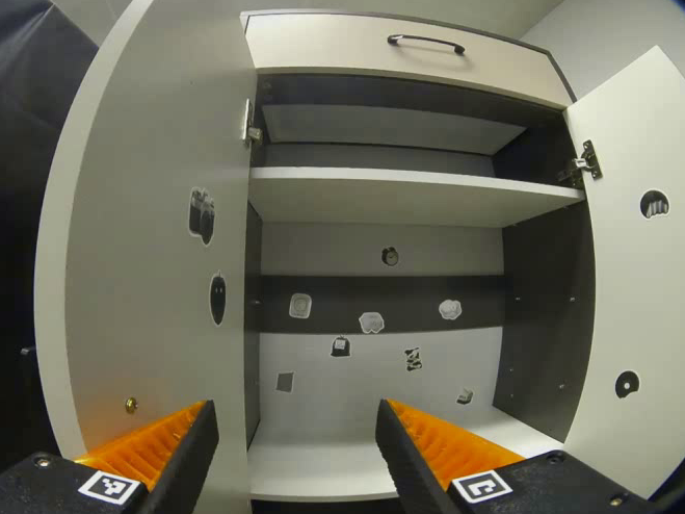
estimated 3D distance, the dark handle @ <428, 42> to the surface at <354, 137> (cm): 24.1
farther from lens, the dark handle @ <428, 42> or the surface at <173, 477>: dark handle @ <428, 42>
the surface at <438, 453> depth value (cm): 9.0
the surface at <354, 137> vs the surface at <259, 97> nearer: surface at <259, 97>
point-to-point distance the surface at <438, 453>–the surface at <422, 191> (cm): 33.7
